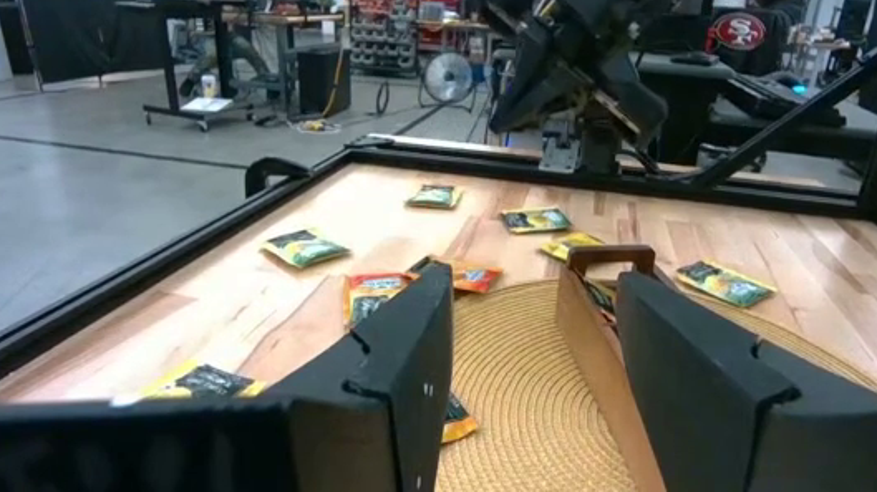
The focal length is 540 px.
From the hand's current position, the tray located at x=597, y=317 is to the right.
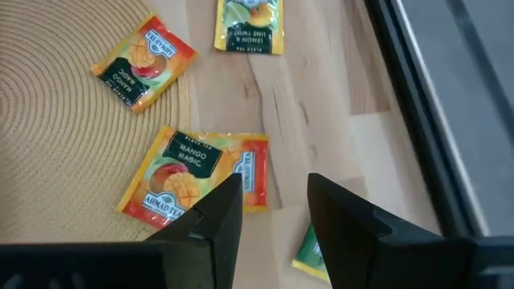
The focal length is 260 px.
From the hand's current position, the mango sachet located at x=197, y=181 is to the left.
